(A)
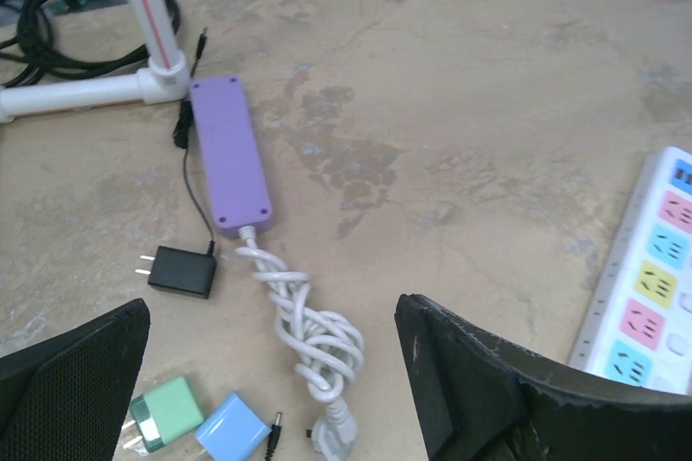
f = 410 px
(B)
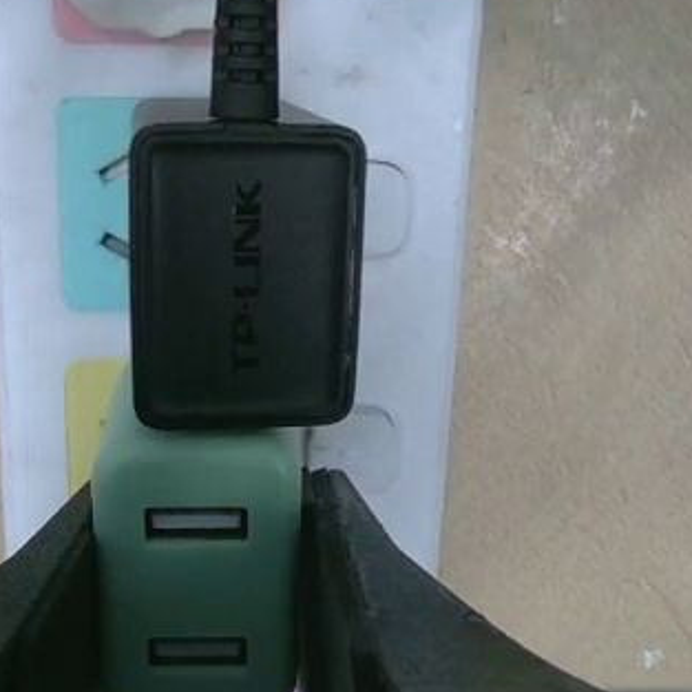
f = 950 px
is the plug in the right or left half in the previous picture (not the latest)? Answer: left
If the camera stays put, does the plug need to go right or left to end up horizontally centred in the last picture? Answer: right
